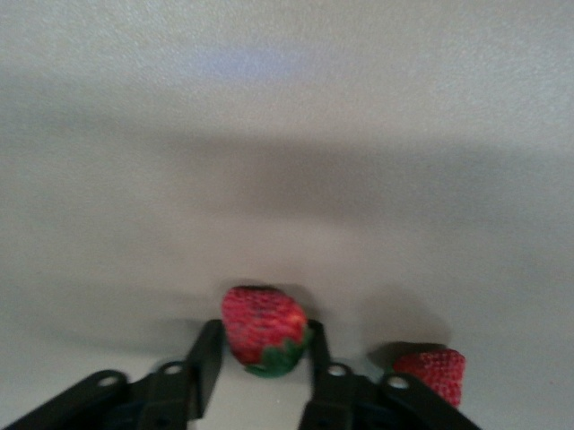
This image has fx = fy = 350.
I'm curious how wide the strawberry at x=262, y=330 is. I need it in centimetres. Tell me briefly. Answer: For the strawberry at x=262, y=330, the width is 3.3 centimetres.
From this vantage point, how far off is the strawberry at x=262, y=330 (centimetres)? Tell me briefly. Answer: In camera coordinates, the strawberry at x=262, y=330 has a depth of 13.0 centimetres.
